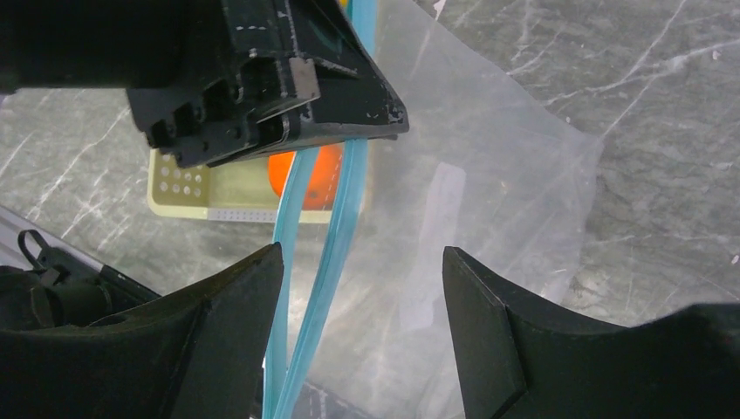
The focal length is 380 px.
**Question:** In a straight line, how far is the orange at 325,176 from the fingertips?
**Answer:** 20.3 cm.

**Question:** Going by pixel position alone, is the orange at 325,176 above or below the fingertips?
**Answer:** Above.

